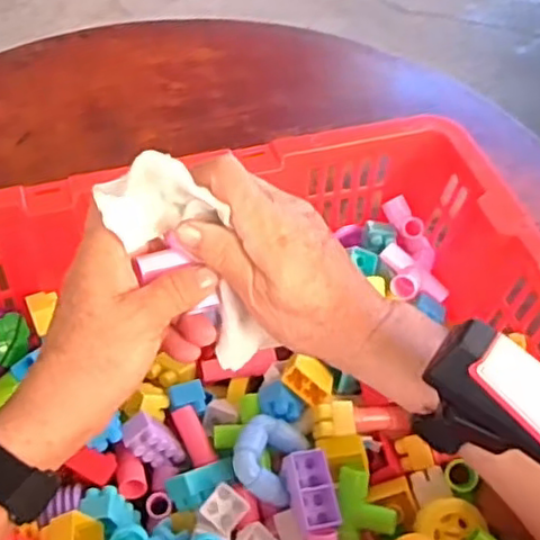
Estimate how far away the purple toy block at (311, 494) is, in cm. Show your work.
Edges: (299, 451), (322, 534)
True span ≈ 5.6 cm
Apparent span = sqrt((322 - 299)^2 + (534 - 451)^2) = 86 px
Focal length ≈ 730 px
Distance = focal length * true span / apparent span = 730 * 5.6 / 86 = 47.5 cm
